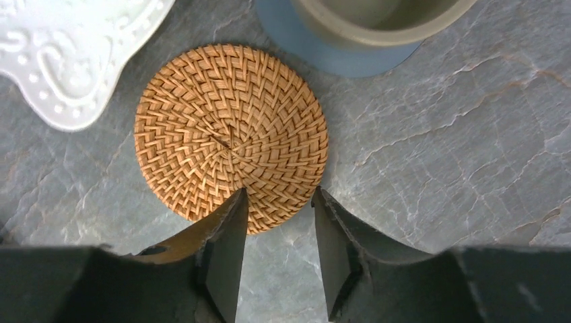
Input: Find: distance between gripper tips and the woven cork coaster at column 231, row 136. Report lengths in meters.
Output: 0.039 meters
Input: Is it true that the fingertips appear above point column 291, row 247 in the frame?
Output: yes
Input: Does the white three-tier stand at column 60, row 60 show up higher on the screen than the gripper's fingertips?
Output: yes
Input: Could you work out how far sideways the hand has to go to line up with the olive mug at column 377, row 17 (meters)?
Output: right: 0.046 meters
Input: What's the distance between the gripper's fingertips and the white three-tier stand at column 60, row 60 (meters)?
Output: 0.120 meters
